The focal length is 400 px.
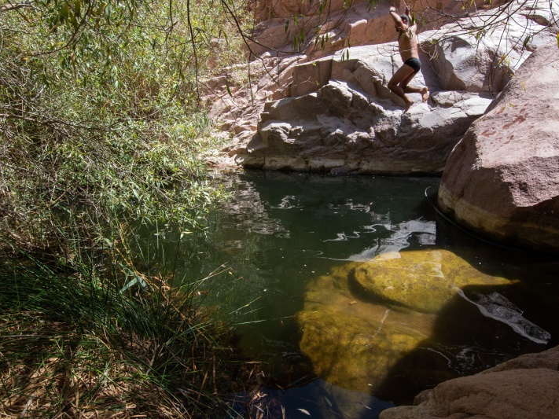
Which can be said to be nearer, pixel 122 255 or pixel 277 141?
pixel 122 255

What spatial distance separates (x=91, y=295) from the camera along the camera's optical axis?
2.78m

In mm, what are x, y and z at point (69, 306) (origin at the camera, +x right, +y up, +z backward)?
(-1407, -648, -2692)

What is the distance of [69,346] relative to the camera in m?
2.43

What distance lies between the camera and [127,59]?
4.68 m

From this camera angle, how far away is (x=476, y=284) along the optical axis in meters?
4.46

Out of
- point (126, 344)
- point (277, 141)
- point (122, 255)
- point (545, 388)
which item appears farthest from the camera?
point (277, 141)

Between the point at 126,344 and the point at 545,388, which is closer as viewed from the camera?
the point at 545,388

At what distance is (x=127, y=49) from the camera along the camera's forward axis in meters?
4.66

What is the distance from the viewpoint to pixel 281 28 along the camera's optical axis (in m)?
17.7

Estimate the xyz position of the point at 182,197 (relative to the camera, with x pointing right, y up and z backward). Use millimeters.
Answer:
(-1137, 139, -4697)

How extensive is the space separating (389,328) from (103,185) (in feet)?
9.69

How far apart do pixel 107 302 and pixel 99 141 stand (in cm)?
148

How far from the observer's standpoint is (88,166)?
11.6 feet

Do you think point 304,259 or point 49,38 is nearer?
point 49,38

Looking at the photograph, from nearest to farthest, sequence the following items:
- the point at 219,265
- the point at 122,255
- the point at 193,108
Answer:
the point at 122,255
the point at 219,265
the point at 193,108

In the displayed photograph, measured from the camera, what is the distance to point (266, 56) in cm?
1750

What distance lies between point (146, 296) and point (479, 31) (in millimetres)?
3387

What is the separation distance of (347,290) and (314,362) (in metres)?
1.34

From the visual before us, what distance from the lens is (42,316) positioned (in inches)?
104

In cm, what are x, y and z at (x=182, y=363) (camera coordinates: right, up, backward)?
(-65, -103, -267)

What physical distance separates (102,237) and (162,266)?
1.62 metres

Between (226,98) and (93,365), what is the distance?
46.2 feet
